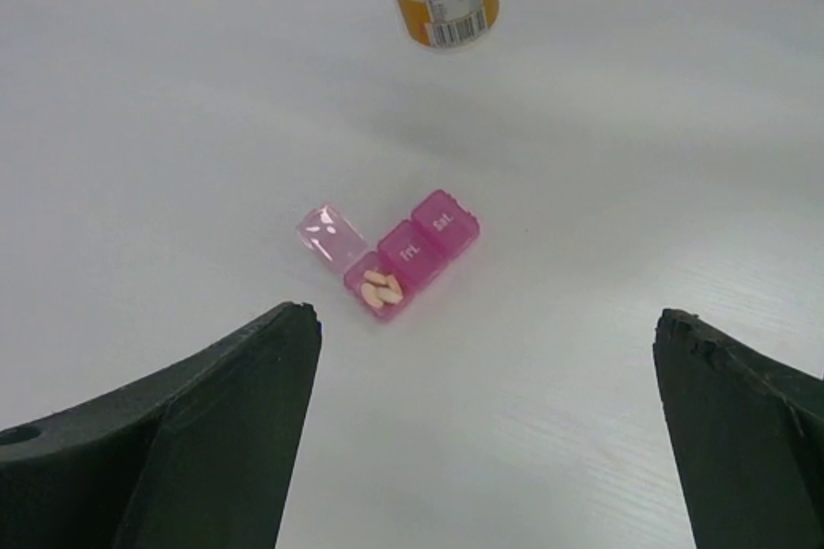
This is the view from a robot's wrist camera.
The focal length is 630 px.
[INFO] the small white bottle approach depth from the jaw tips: 18 centimeters
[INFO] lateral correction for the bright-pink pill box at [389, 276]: Left by 6 centimeters
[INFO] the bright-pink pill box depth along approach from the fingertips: 15 centimeters
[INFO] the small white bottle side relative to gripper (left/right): Left
